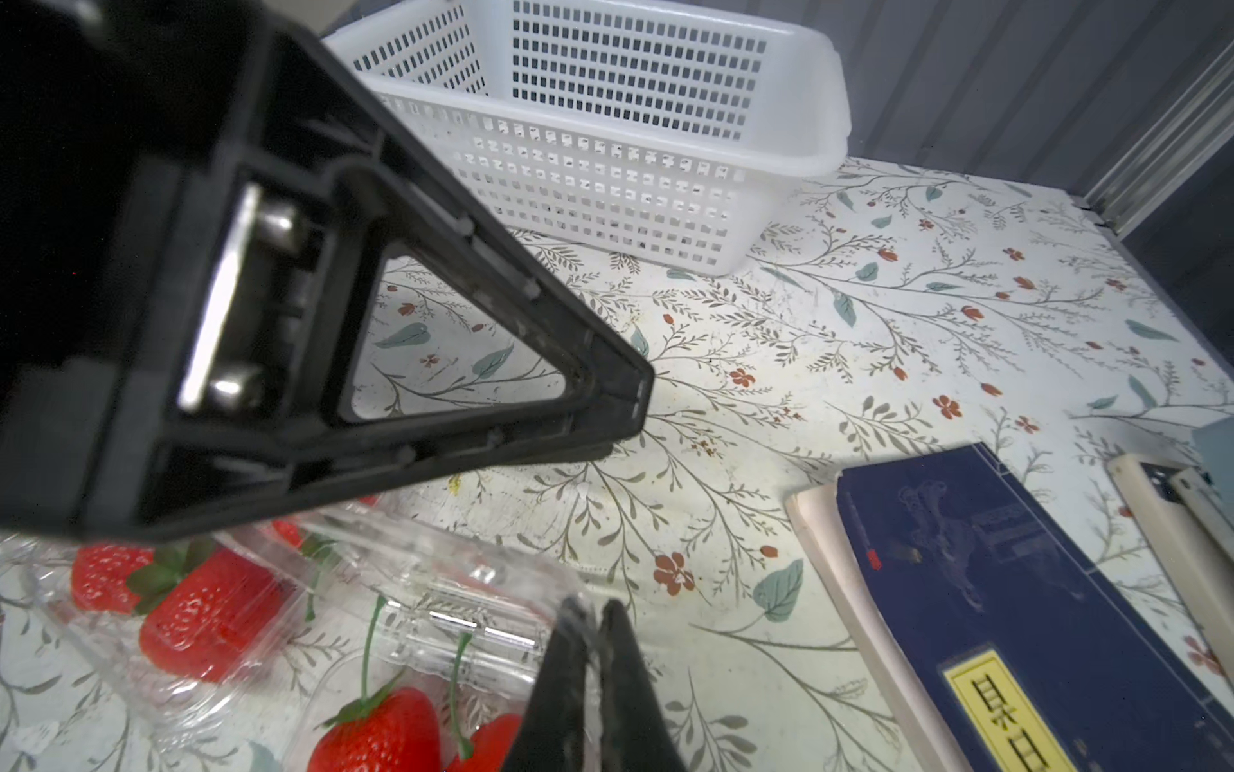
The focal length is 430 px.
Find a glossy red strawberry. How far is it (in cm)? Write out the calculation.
Position in the image: (392, 741)
Edges: (330, 729), (438, 729)
Size in pixels = 438 - 330 = 108 px
True size ≈ 3.5 cm
Depth = focal length × true size / size in pixels = 430 × 3.5 / 108 = 13.9 cm
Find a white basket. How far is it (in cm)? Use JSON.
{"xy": [648, 178], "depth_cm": 26.2}
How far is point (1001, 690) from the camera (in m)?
0.166
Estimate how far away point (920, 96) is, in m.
0.451
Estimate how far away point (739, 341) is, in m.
0.303
